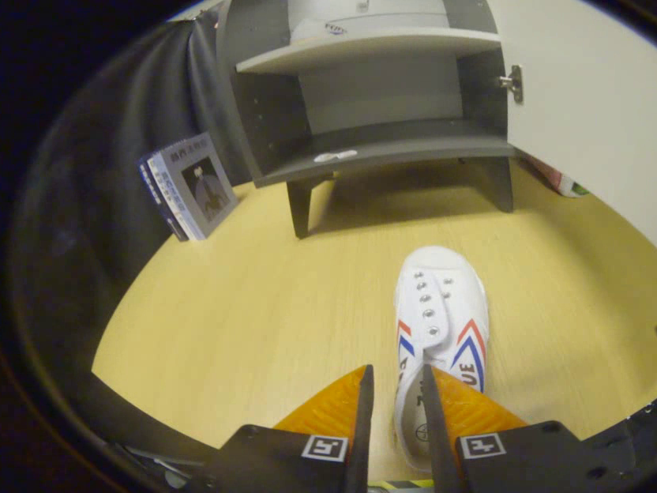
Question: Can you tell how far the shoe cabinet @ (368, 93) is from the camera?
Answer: 0.461 metres

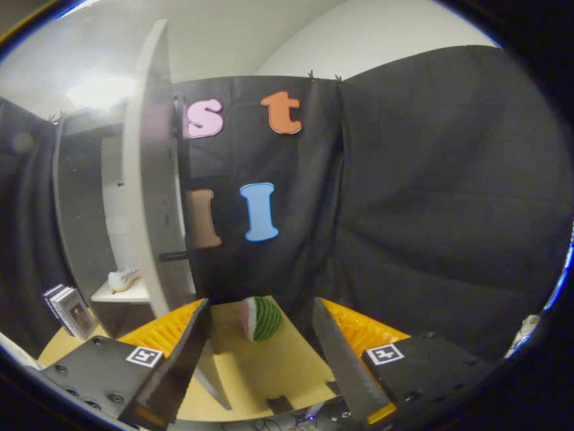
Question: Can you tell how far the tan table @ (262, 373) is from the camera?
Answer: 0.500 metres

